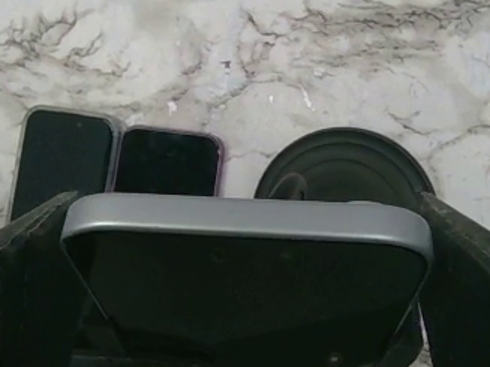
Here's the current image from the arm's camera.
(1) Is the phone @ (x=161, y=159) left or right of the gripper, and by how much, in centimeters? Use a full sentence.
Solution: The lateral offset of the phone @ (x=161, y=159) from the gripper fingertips is 6.4 centimeters left.
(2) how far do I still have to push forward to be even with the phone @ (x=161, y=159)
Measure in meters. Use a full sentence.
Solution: Along the tool axis, the phone @ (x=161, y=159) sits beyond the tool tip by 0.154 meters.
